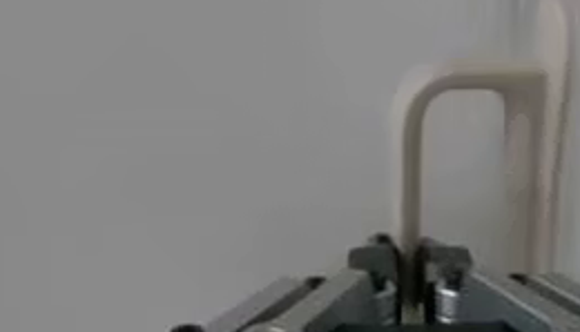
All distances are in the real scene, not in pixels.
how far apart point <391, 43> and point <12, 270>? 0.383 m.
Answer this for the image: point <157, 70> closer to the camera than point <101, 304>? Yes.
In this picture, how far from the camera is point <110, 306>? 0.680 m.
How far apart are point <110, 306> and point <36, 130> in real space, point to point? 0.170 m.
